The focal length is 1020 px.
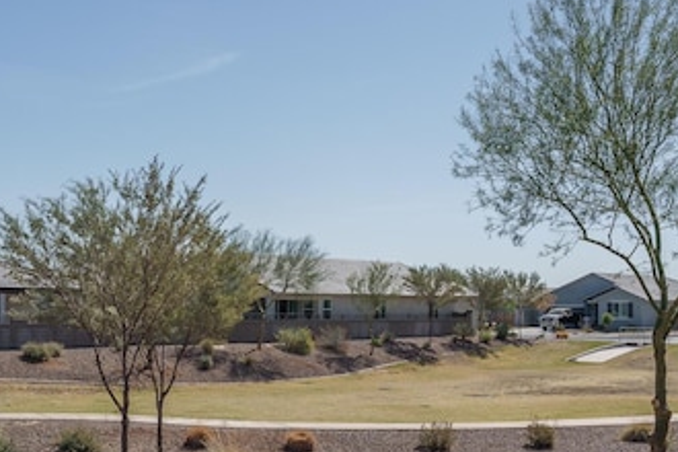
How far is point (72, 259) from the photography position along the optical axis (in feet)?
52.7

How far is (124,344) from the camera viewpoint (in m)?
16.0

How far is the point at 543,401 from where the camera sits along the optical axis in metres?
40.5

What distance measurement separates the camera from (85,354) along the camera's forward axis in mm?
51074

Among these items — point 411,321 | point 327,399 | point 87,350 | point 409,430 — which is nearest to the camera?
point 409,430

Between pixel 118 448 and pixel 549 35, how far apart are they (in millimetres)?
15824

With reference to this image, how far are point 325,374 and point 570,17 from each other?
44866 millimetres

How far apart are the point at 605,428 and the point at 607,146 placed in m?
18.6

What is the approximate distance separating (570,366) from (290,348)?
16.9 meters

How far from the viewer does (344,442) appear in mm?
26092

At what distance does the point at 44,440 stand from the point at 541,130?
16317 mm

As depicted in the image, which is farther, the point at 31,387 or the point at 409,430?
the point at 31,387

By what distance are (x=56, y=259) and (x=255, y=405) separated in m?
20.7

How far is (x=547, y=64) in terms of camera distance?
1283 cm

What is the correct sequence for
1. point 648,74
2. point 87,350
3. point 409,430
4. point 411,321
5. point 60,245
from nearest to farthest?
point 648,74
point 60,245
point 409,430
point 87,350
point 411,321

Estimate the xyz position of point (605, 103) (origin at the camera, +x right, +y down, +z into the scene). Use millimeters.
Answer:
(3143, -1439, 12399)

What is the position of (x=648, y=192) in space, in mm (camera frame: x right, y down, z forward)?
(3717, -398, 12590)

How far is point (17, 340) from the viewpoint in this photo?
51.3m

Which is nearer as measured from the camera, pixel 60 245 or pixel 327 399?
pixel 60 245

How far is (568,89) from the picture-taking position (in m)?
12.6

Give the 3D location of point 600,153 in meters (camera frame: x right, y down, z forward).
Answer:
(3.15, -0.87, 12.58)

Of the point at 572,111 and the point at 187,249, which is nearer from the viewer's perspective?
the point at 572,111

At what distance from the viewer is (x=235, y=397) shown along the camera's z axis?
3994cm
